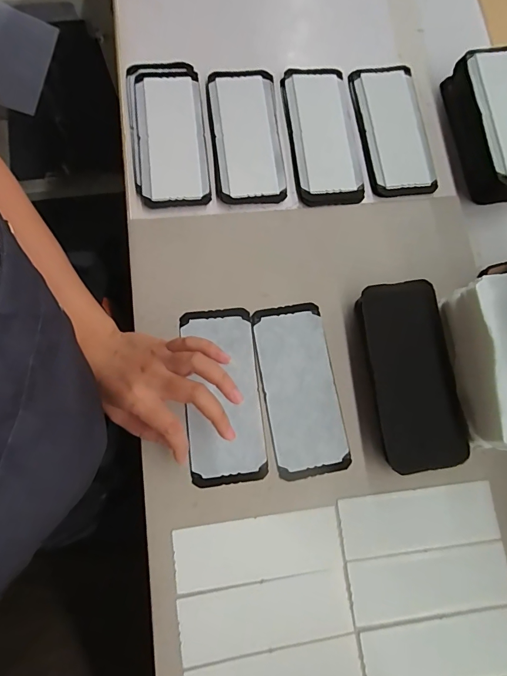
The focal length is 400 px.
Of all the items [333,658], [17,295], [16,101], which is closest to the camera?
[17,295]

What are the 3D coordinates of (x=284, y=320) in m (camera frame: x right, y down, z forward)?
(0.031, -0.017, 0.399)

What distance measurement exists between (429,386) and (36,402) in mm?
334

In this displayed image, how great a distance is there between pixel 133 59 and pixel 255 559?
52.6 centimetres

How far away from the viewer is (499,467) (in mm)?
379

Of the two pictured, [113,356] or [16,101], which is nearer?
[113,356]

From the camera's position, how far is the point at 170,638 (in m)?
0.335

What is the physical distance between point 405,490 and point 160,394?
0.242 metres

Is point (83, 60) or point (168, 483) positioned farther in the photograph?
point (83, 60)

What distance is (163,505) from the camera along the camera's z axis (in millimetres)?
356

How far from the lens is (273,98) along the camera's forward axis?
44.4cm

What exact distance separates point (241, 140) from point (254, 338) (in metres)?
0.218

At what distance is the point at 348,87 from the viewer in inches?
18.10

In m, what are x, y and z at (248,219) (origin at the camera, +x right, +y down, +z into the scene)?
(-0.006, -0.125, 0.418)

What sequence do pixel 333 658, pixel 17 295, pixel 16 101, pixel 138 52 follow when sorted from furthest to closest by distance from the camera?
pixel 16 101, pixel 138 52, pixel 333 658, pixel 17 295

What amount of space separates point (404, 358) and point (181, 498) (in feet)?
0.809

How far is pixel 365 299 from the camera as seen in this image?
15.18 inches

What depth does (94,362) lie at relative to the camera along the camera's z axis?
0.346 meters

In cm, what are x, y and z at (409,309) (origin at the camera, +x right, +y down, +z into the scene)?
(15.1, -2.8, 38.5)

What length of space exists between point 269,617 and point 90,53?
107.7 cm

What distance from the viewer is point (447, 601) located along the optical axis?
0.353m

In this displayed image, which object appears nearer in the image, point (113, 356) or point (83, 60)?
point (113, 356)

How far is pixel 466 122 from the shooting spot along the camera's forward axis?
432mm
